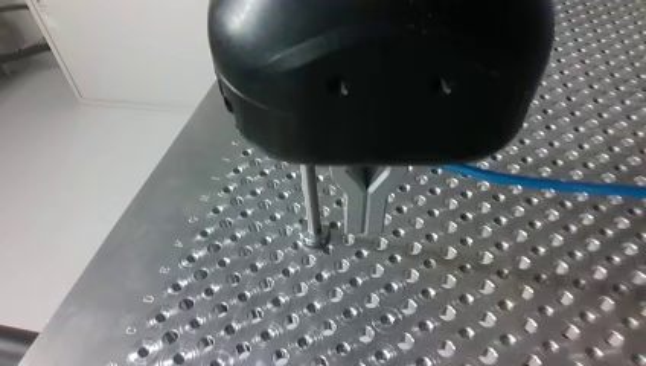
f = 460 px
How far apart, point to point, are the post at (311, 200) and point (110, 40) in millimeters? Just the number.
1406
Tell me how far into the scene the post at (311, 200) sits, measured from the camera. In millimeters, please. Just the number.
262
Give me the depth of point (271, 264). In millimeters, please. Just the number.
276
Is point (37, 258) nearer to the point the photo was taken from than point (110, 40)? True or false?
True.
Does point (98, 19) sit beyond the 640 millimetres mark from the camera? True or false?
True.
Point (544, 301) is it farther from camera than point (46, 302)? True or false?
False.
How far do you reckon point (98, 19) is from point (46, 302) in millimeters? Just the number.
819
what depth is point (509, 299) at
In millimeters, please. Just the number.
250
